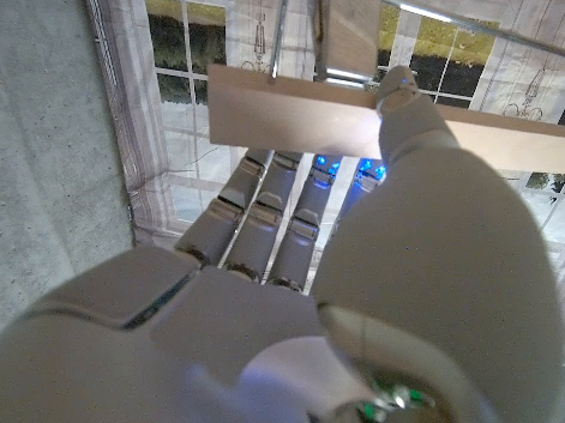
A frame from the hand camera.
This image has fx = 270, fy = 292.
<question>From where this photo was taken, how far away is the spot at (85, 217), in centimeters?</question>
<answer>74.8 cm</answer>
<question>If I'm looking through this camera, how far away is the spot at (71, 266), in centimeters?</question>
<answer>72.4 cm</answer>
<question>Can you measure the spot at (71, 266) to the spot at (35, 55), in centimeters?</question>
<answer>43.3 cm</answer>
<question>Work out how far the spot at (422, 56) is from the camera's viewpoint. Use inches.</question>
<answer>20.5 in</answer>
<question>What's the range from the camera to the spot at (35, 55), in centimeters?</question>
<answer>57.8 cm</answer>
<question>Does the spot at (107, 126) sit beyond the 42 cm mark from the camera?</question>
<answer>yes</answer>
